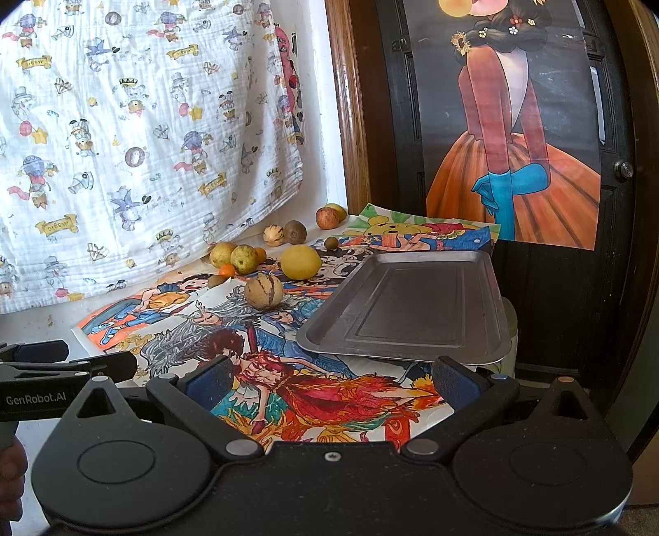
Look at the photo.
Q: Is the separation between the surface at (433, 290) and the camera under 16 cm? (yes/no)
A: no
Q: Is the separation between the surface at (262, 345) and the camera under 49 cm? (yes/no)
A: yes
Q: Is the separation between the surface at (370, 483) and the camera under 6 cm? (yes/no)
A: yes
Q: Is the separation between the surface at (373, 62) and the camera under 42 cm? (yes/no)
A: no
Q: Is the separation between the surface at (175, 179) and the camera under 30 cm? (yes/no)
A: no
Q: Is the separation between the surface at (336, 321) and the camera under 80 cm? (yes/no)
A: yes
